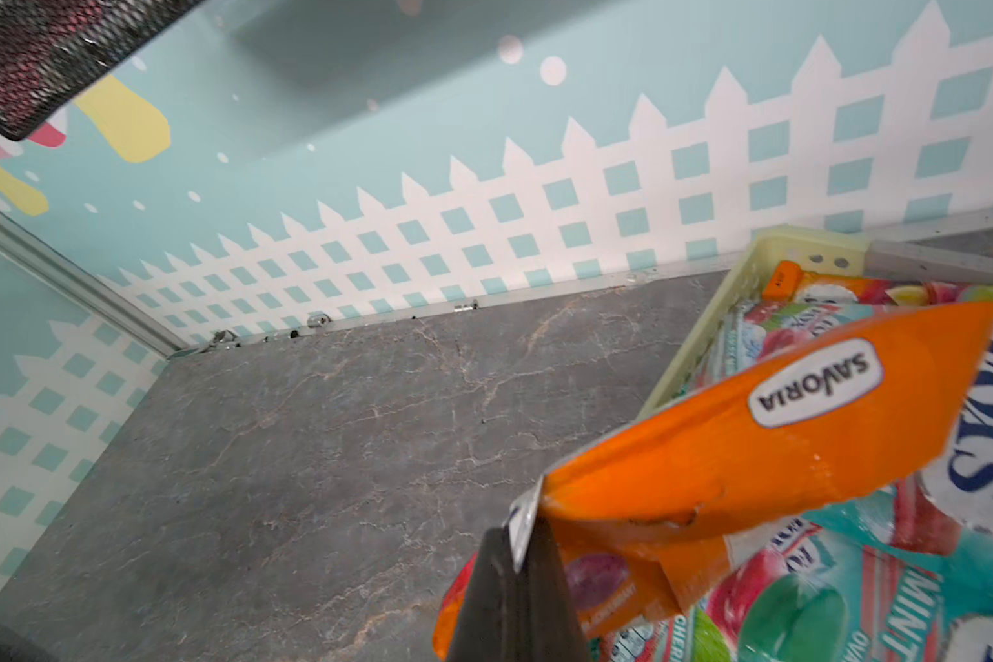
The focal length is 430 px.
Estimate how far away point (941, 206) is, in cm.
37.5
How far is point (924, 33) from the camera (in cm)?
29.3
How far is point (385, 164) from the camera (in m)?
0.445
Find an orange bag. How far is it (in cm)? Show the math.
Pixel: (831, 419)
Edge pixels: (744, 372), (813, 508)
Span in the image = √((813 - 744)² + (508 - 372)²) = 153 px
True span ≈ 2.9 cm
Distance = focal length × true span / span in the image = 430 × 2.9 / 153 = 8.2 cm
